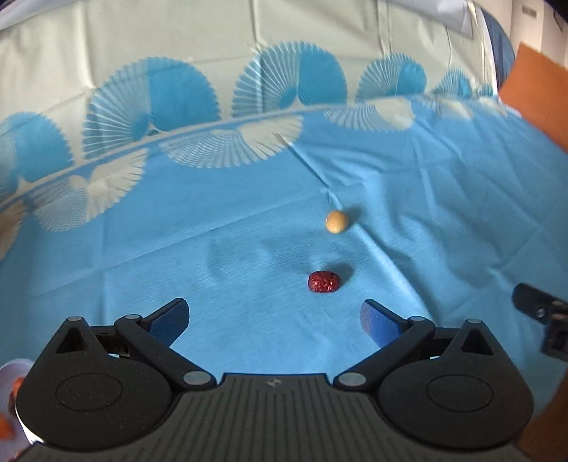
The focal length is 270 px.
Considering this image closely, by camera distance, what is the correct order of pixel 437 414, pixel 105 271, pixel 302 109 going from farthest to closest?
pixel 302 109 > pixel 105 271 > pixel 437 414

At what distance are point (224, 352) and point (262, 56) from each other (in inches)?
19.18

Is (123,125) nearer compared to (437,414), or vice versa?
(437,414)

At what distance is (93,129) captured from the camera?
36.1 centimetres

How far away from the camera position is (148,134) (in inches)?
16.44

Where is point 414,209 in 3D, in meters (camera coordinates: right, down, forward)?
(0.179, -0.036, 0.308)

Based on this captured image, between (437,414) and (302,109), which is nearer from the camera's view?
(437,414)

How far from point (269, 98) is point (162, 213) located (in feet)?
1.034

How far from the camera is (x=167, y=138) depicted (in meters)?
0.434

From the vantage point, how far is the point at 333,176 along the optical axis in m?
0.356

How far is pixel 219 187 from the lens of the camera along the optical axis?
1.158 ft

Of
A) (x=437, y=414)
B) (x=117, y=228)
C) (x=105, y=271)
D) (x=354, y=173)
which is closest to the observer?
(x=437, y=414)

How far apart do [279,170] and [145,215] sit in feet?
0.653

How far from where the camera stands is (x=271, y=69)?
43.7 centimetres

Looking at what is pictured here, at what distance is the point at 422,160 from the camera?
384mm

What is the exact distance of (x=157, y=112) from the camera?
0.403m

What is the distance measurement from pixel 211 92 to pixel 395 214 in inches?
14.87

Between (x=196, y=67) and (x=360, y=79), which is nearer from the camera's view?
(x=196, y=67)

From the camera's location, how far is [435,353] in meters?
0.081

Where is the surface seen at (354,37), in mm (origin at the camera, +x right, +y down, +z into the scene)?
(173, -442, 443)

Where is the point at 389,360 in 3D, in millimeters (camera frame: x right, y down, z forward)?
(34, 37, 68)

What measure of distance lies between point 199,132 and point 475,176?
50.9 centimetres

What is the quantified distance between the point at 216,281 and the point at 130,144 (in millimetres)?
335
